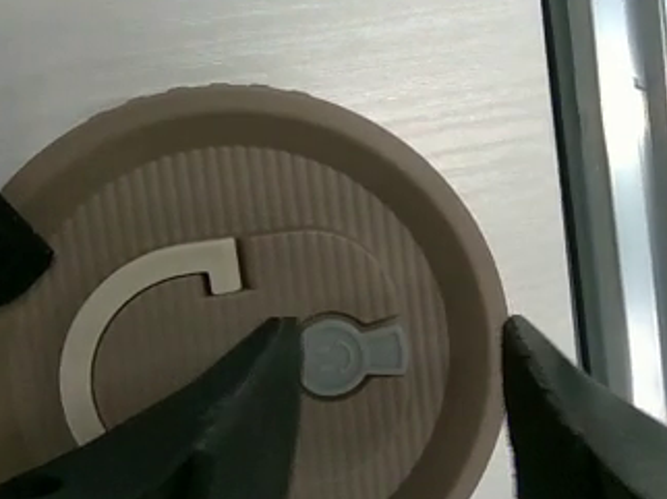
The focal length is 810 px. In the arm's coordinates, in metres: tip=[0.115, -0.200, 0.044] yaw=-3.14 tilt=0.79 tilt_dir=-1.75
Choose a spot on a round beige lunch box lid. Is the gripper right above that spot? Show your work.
Round beige lunch box lid: at (340, 222)
Going straight down, the gripper lands at: (379, 318)
Error right in the image ≈ -0.008 m
Error up in the image ≈ 0.020 m
Image right, in the arm's axes = (cos(yaw), sin(yaw)) = (cos(-3.14), sin(-3.14)) = (-1.000, -0.002)
Image up, in the arm's axes = (-sin(yaw), cos(yaw)) = (0.002, -1.000)
Move = error right × image right + error up × image up = -0.008 × (-1.000, -0.002) + 0.020 × (0.002, -1.000) = (0.008, -0.020) m
Target = tip + move = (0.115, -0.200) + (0.008, -0.020) = (0.123, -0.220) m
Distance to move = √(0.008² + (-0.020)²) = 0.022 m
Lined up (within 0.02 m)? 0.022 ≥ 0.02, so no
